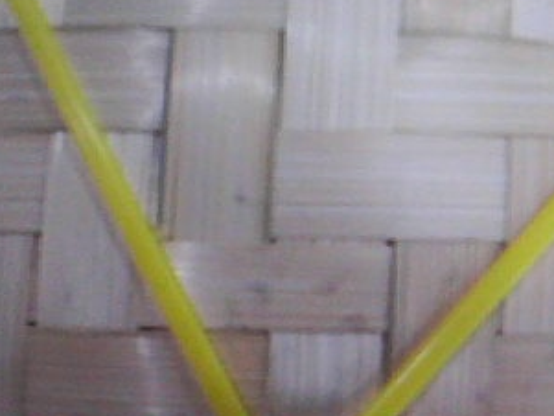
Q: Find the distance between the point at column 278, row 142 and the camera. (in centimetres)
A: 12.9
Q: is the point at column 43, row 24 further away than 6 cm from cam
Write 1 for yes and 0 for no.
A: 1
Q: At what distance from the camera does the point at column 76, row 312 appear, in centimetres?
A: 12.7
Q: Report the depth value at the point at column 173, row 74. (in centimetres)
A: 13.1
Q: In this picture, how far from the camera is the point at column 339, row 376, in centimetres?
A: 12.6
